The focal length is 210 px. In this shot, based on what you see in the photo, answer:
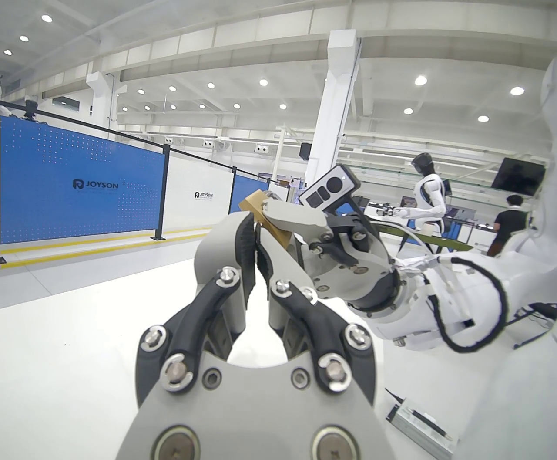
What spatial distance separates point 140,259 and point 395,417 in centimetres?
216.4

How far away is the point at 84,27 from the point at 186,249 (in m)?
5.708

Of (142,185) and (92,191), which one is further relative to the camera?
(142,185)

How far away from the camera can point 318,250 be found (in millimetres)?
153

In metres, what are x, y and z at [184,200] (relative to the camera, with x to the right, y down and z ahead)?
(-1.106, -0.447, 2.908)

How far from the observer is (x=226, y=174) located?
11.679 ft

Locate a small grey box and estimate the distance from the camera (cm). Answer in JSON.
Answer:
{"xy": [417, 420], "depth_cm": 83.5}

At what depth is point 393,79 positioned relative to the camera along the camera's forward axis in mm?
3894

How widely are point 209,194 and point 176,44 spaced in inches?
153.54

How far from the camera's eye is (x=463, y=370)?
1386 millimetres

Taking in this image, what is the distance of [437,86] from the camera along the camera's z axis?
3.766m

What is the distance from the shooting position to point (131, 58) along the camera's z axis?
4857 millimetres

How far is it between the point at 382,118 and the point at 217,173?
462.3 centimetres

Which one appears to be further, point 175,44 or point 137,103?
point 137,103

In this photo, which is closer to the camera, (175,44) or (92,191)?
(92,191)

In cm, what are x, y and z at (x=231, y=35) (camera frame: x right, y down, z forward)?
(-61.0, -379.7, 380.0)

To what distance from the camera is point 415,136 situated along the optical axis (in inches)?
199.39

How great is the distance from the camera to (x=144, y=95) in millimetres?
6255
